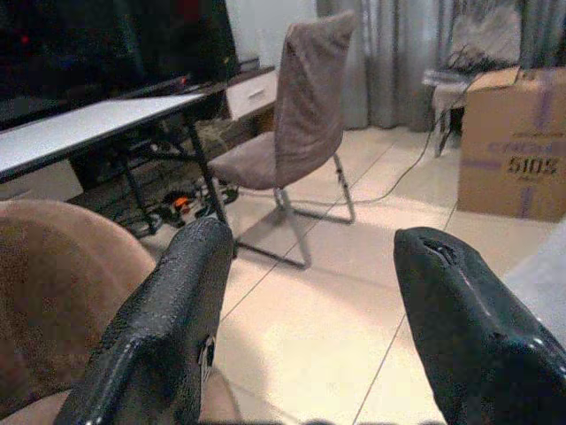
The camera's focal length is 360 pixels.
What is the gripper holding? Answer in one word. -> Nothing
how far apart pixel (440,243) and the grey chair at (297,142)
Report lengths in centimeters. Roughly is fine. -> I'd say 112 centimetres.
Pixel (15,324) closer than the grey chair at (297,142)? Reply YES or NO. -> YES.
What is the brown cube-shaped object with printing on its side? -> It is a cardboard box.
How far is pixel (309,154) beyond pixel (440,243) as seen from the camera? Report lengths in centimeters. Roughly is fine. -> Roughly 116 centimetres.
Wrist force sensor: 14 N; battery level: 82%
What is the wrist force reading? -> The wrist force reading is 14 N.
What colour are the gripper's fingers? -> The gripper's fingers are black.
